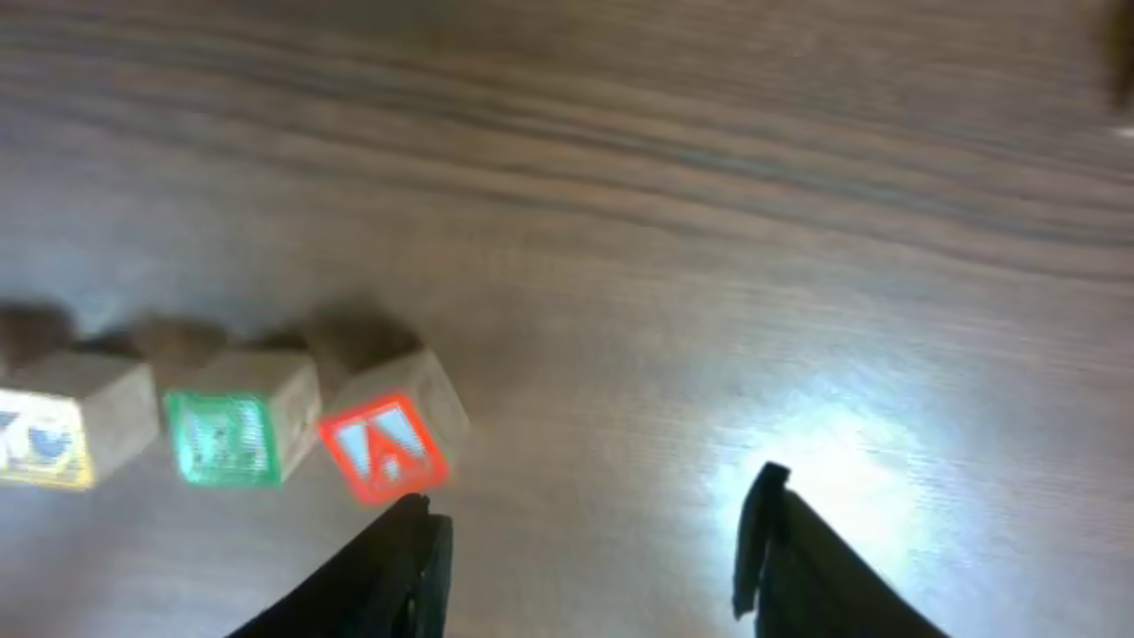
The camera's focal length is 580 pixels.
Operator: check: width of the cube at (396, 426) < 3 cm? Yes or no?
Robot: no
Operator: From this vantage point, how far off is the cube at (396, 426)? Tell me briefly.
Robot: Close to 16.0 cm.
